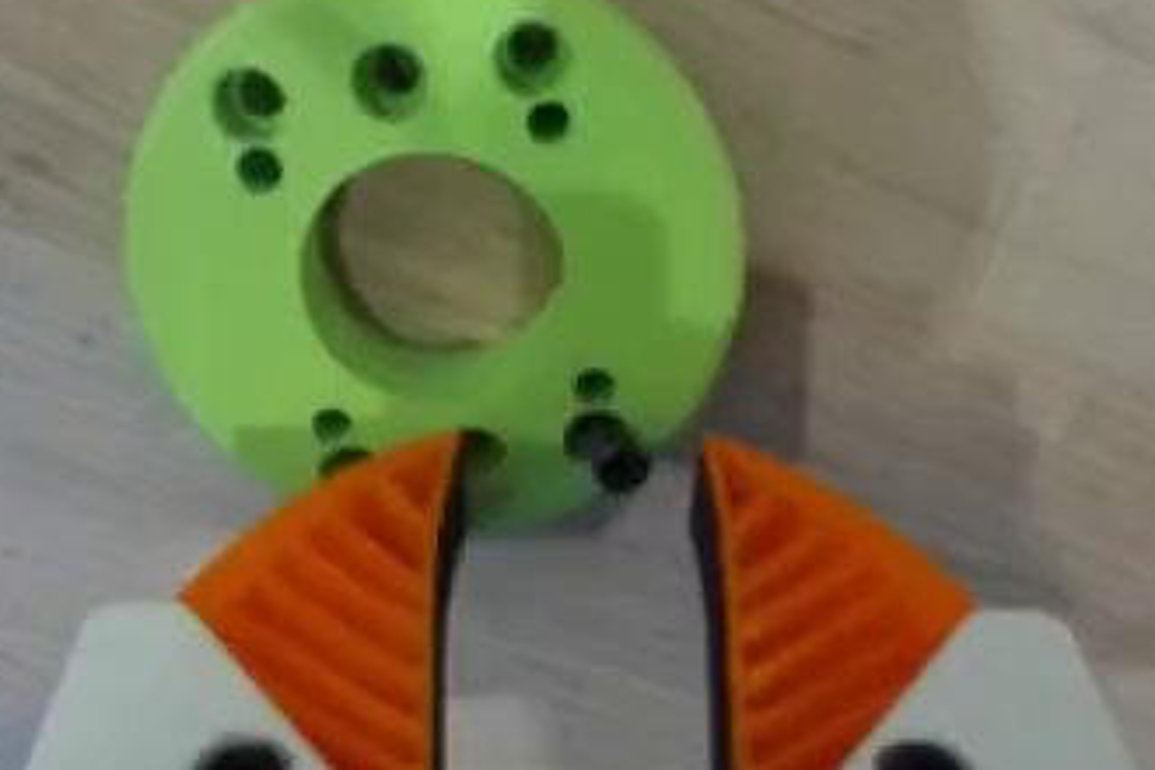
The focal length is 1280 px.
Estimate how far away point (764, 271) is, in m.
0.205
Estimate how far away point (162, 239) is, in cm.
18.2
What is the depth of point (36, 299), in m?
0.207
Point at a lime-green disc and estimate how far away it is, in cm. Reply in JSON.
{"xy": [453, 47], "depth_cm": 17.0}
